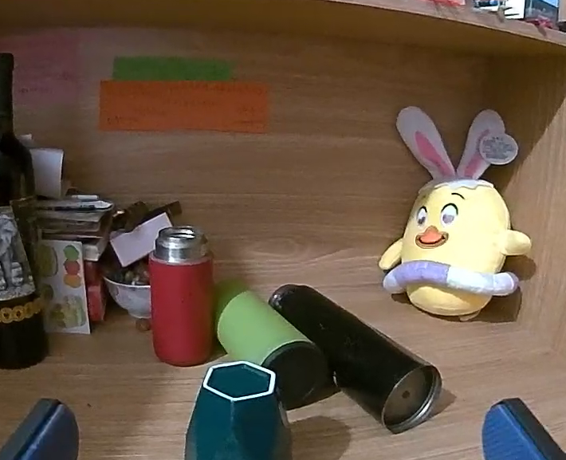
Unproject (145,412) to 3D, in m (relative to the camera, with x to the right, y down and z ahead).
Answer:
(-0.117, 0.154, 0.383)

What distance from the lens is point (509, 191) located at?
2.042ft

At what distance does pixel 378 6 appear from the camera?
1.285ft

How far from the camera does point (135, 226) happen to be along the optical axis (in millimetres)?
537

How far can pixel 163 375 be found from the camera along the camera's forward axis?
444 millimetres

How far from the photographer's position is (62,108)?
55.1 cm

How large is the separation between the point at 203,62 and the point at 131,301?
0.302 meters

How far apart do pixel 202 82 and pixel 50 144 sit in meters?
0.206

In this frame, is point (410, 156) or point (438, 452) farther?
point (410, 156)

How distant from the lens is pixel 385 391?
35.8cm

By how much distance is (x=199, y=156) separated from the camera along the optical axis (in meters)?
0.610

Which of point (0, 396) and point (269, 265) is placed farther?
point (269, 265)

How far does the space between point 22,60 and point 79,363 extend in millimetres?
374

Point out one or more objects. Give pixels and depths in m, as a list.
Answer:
- yellow plush chick [453, 250]: 0.562 m
- black flask [356, 359]: 0.397 m
- dark green faceted cup [237, 449]: 0.263 m
- green flask [266, 335]: 0.409 m
- red flask [182, 298]: 0.442 m
- wine bottle [2, 226]: 0.382 m

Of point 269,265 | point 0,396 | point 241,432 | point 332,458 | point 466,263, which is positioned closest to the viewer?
point 241,432

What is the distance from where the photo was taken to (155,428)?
362 mm

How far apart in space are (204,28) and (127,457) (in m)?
0.480

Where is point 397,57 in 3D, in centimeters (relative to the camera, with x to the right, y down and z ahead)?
(15.6, -24.0, 63.2)
